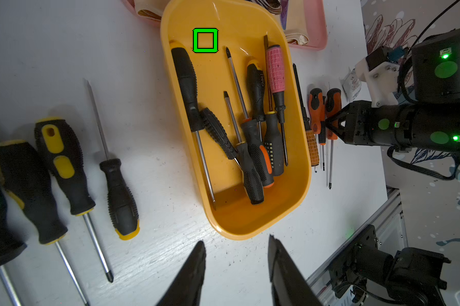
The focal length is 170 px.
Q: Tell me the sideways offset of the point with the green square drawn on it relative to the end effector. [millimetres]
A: 42 millimeters to the left.
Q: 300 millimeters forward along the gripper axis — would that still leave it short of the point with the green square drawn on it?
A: No.
